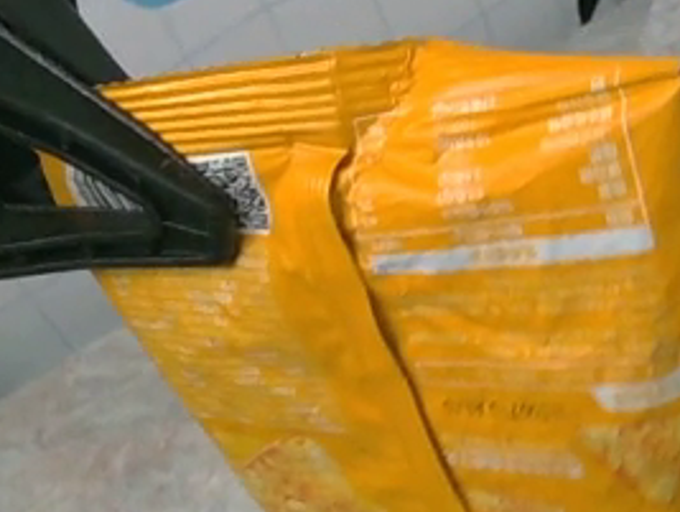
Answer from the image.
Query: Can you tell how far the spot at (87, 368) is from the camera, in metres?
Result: It's about 0.749m away.
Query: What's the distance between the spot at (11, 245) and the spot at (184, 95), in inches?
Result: About 2.1in, straight-line.
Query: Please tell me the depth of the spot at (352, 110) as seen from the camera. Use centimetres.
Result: Maybe 15.7cm.
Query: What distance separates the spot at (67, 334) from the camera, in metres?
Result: Looks like 0.833m.
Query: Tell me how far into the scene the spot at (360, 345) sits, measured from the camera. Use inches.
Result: I'd say 6.8in.
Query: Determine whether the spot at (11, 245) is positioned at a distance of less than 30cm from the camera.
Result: Yes
